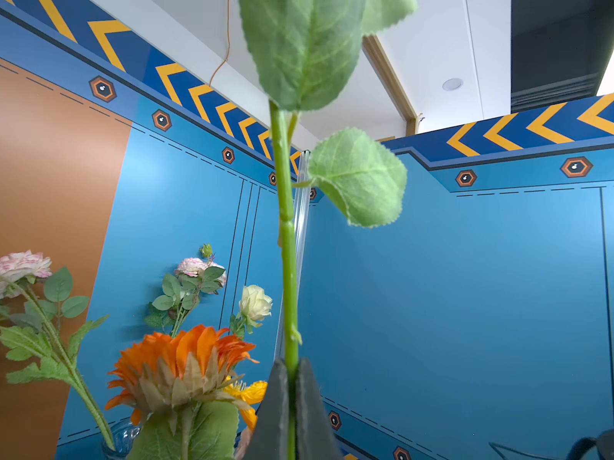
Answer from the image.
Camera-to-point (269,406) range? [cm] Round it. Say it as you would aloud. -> Seven centimetres
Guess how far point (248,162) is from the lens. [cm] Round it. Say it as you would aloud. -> Eighty-one centimetres
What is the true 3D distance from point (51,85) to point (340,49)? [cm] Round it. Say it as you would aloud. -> Sixty-two centimetres
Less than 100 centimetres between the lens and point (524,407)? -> Yes
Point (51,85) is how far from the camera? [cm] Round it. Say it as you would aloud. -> Forty-three centimetres
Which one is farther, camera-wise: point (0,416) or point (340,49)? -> Point (0,416)
